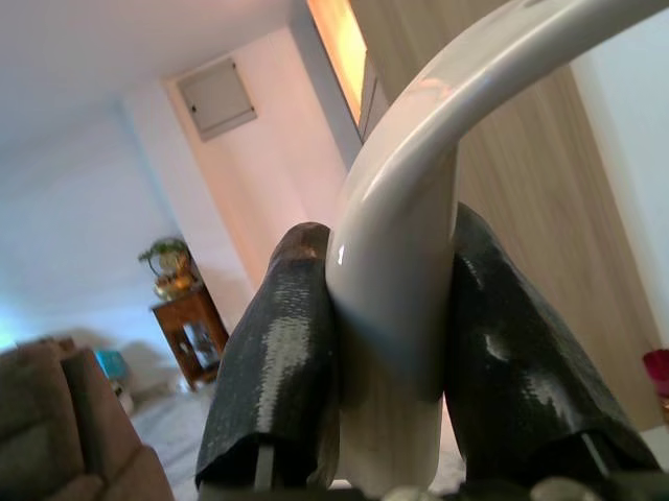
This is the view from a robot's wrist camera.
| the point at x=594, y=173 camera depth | 39.7 in |
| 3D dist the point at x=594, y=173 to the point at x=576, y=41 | 43.0 in |
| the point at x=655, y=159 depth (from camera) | 33.1 in |
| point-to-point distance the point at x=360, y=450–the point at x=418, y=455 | 0.5 in |
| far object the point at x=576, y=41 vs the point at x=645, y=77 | the point at x=645, y=77 |
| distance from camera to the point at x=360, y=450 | 3.2 in |
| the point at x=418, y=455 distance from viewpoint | 3.3 in |
